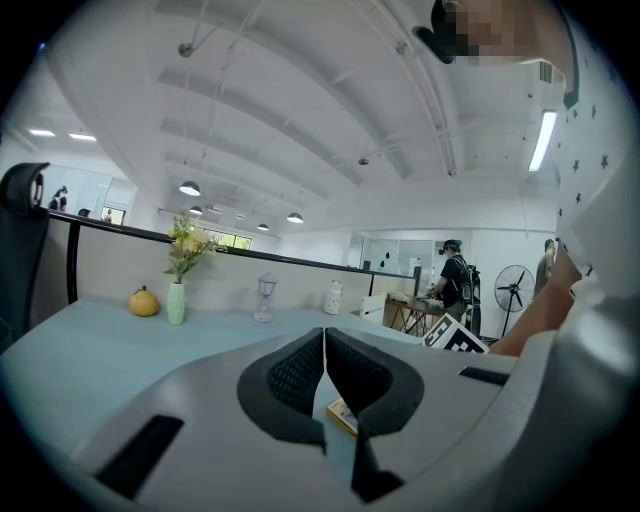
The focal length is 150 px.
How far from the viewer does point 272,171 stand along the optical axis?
12.393 ft

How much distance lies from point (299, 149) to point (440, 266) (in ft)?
16.297

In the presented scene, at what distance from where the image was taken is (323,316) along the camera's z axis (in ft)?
2.358

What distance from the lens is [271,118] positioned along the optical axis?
229.8 centimetres

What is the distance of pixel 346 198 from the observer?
470.0 cm

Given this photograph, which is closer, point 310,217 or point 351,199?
point 351,199

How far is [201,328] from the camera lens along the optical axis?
0.356 meters

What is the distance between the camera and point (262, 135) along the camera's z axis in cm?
271.2

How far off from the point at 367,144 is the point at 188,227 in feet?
11.687

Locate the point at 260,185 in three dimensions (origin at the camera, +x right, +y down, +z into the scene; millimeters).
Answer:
(-2070, -2359, 4575)

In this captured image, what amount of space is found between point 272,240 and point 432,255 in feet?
17.417

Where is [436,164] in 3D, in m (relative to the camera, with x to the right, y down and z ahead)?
(2.575, -2.077, 2.633)

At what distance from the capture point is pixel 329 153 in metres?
3.308

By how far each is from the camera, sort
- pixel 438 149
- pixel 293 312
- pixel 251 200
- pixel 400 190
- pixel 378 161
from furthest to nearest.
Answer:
pixel 251 200, pixel 400 190, pixel 378 161, pixel 438 149, pixel 293 312

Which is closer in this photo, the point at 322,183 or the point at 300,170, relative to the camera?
the point at 300,170

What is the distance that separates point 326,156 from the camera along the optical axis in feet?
10.847

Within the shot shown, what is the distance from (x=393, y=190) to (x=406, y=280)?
2808 mm
